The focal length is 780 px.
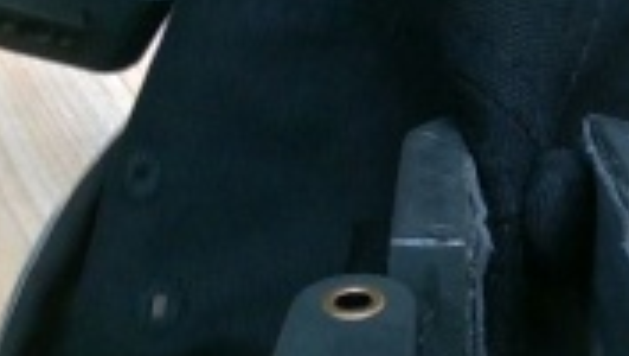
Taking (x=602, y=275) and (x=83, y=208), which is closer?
(x=602, y=275)

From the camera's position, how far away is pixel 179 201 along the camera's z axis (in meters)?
0.131

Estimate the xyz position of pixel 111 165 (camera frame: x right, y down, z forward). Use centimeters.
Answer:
(-3.2, -0.2, 13.4)

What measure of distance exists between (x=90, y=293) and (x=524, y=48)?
0.257ft

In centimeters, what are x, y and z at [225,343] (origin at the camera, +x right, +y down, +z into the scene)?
(-1.3, 2.6, 12.8)

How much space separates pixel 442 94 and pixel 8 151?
16.9 cm

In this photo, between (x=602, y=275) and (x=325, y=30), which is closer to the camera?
(x=602, y=275)

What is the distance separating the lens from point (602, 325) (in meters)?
0.088

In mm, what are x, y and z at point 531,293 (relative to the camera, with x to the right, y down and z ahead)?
(29, 15, 100)

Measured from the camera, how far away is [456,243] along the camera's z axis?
75 mm

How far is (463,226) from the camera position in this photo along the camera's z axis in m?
0.078

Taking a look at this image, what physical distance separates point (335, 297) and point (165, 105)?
69 mm

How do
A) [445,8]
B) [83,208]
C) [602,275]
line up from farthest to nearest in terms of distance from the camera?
1. [83,208]
2. [445,8]
3. [602,275]

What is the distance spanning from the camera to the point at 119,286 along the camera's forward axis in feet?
0.430

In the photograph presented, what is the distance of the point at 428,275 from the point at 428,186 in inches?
0.59

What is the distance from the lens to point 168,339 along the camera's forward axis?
12.8cm

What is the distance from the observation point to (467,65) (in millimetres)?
112

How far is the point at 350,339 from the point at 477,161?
46 mm

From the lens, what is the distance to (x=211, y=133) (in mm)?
131

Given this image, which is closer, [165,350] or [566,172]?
[566,172]

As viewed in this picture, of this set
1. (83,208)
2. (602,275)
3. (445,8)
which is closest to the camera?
(602,275)

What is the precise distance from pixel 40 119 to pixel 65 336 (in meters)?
0.135

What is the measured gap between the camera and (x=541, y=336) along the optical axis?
0.100 meters
